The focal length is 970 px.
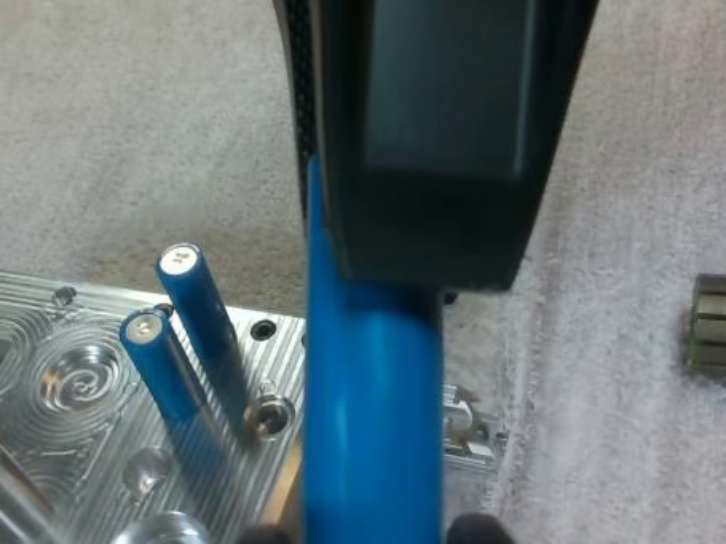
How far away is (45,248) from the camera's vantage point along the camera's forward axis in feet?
1.69

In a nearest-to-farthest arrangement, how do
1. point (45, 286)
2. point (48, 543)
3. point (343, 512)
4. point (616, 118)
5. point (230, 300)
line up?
1. point (343, 512)
2. point (48, 543)
3. point (45, 286)
4. point (230, 300)
5. point (616, 118)

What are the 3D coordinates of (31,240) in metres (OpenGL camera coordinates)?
(-0.179, 0.017, -0.520)

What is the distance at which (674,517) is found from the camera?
0.37 meters

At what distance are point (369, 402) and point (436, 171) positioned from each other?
0.03 meters

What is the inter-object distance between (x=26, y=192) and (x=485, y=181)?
482 mm

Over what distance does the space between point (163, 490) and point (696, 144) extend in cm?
31.0

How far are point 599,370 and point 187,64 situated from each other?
32.6cm

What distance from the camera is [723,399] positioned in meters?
0.40

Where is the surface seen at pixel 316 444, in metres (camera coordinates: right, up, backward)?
(-0.005, -0.018, -0.101)

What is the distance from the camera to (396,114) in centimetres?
11.0

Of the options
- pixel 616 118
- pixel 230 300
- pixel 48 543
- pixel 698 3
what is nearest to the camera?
pixel 48 543

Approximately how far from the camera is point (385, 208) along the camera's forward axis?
0.11 meters

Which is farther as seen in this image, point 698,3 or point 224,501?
point 698,3

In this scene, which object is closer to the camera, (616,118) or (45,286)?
(45,286)

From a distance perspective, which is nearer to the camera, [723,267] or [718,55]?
[723,267]

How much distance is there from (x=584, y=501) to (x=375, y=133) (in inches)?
11.79

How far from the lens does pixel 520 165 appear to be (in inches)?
4.37

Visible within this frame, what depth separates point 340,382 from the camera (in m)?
0.10

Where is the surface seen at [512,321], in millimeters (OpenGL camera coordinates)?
(67, -22, -437)

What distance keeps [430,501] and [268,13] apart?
1.828 feet

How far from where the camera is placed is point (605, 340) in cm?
42.3

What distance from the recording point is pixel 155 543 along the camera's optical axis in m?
0.33
